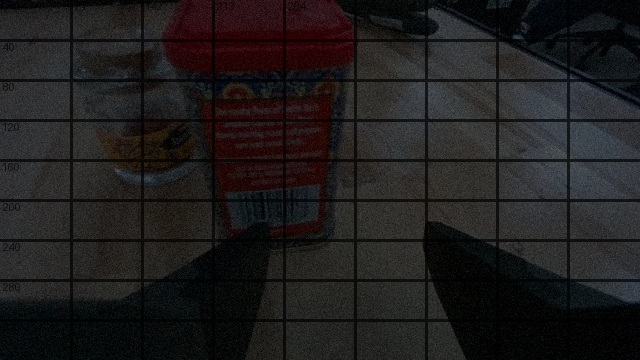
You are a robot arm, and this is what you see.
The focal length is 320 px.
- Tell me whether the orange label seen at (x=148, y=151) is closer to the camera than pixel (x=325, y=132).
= No
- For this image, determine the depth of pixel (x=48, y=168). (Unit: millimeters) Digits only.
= 155
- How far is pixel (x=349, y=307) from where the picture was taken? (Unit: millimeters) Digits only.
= 112
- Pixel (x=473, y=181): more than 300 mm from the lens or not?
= No
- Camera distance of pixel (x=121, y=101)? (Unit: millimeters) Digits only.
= 123
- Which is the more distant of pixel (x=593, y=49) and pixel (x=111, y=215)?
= pixel (x=593, y=49)
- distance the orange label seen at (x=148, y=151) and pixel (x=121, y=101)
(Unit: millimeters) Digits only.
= 23
